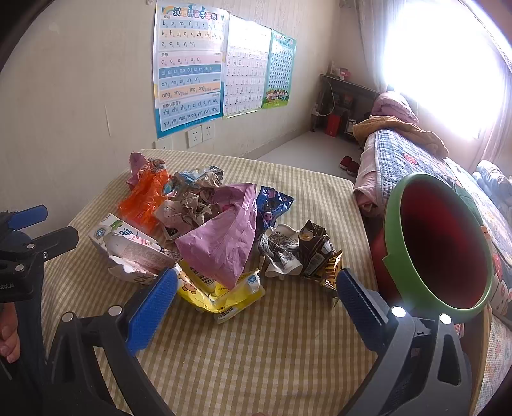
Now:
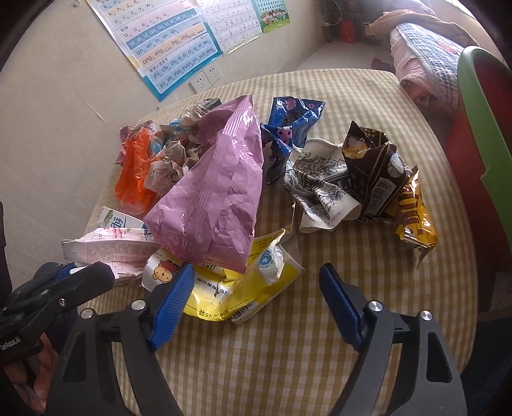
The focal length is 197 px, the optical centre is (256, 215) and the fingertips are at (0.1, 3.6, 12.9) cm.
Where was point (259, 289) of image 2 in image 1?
[246, 295]
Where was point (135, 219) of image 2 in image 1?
[148, 235]
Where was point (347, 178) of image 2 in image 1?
[297, 251]
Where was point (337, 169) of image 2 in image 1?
[292, 245]
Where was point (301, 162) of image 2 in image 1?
[273, 236]
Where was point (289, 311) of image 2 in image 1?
[249, 322]
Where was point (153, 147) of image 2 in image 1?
[166, 187]
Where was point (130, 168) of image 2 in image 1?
[141, 194]
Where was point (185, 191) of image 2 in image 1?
[208, 232]
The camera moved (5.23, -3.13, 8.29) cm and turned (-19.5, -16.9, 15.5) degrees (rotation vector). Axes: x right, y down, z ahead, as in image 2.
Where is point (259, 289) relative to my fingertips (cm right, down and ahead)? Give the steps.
Same point in image 1: (246, 295)
Lens distortion: too large to triangulate
Depth by eye: about 10.7 cm
Right of the camera: about 0.2 cm
Down from the camera: about 4.2 cm
From the fingertips = (right, down, depth) - fingertips = (0.2, 4.2, 10.7) - (0.1, 3.6, 12.9) = (0.1, 0.6, -2.2) cm
Between the fingers? yes
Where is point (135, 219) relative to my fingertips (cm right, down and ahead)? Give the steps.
Same point in image 1: (148, 235)
Lens distortion: large, but it mostly cancels out here
With the camera's turn undone = (148, 235) rotated by (19.5, 16.9, -15.5) degrees = (214, 187)
Shift in x = 214 - 135 = 79 px
Pixels from centre = 214 - 256 = -42 px
Depth = (focal length * move right - pixels from centre * move ahead) / shift = (197 * 5.23 - (-42) * 8.29) / 79 = (1030.31 - (-348.18)) / 79 = 1378.49 / 79 = 17.4 cm
Right of the camera: about -12.4 cm
Down from the camera: about 0.3 cm
From the fingertips = (right, down, depth) - fingertips = (-12.4, 0.3, 17.4) - (0.1, 3.6, 12.9) = (-12.5, -3.3, 4.5) cm
Between the fingers? no
